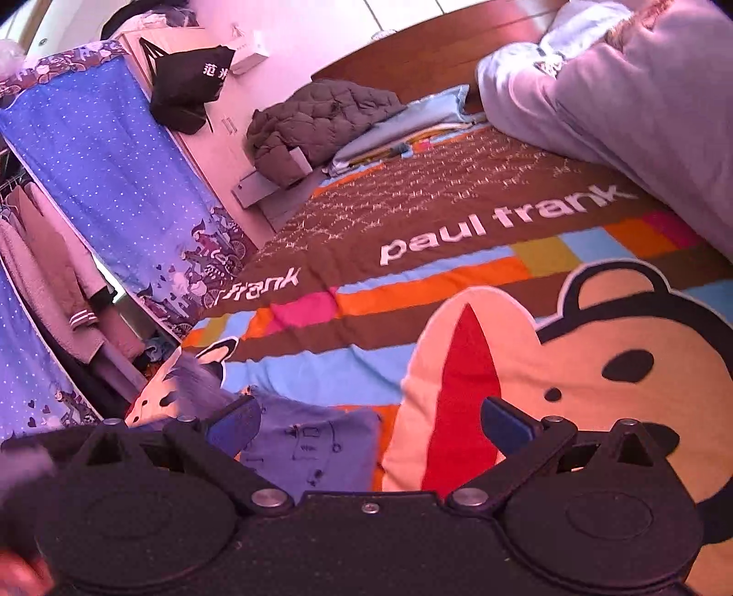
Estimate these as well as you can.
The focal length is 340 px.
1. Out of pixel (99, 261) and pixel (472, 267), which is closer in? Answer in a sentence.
That would be pixel (472, 267).
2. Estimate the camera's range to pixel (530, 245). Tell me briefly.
391 mm or so.
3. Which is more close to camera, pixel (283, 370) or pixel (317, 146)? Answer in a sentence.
That's pixel (283, 370).
